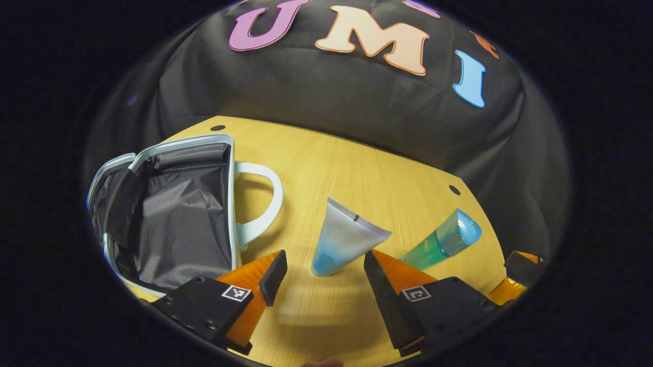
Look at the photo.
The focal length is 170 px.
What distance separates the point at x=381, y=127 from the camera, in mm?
474 millimetres
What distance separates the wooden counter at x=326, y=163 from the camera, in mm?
384 millimetres
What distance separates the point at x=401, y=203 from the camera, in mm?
321 millimetres
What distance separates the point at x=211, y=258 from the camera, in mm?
143 millimetres
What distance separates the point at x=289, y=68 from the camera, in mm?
367 millimetres
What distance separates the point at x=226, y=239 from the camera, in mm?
171 millimetres
